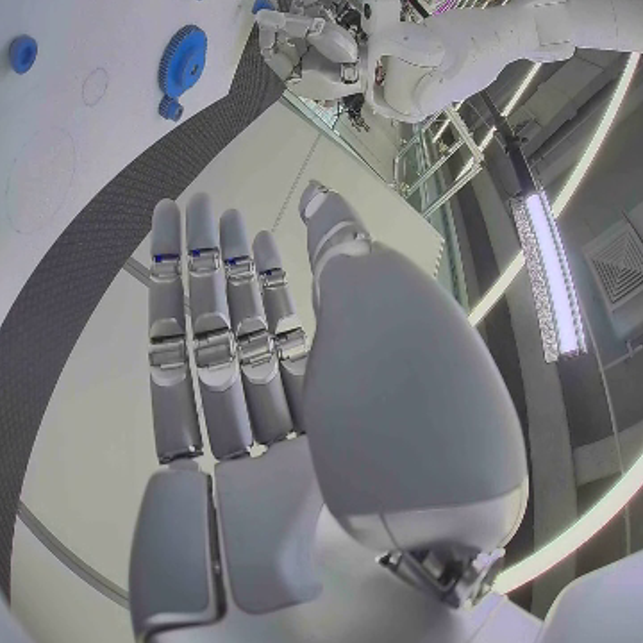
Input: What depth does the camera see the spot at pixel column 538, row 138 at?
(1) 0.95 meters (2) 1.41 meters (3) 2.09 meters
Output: 3
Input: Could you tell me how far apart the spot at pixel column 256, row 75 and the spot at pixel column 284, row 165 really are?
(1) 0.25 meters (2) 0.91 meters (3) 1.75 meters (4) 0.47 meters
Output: 2
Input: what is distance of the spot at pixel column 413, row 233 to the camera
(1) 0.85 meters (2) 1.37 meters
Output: 2
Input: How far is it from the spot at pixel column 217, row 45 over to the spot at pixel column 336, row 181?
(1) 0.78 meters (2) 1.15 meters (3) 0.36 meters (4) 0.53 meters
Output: 2
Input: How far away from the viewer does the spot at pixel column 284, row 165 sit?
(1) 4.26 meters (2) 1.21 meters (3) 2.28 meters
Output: 2
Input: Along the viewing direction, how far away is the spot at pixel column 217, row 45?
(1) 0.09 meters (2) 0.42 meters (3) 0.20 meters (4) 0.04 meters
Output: 3
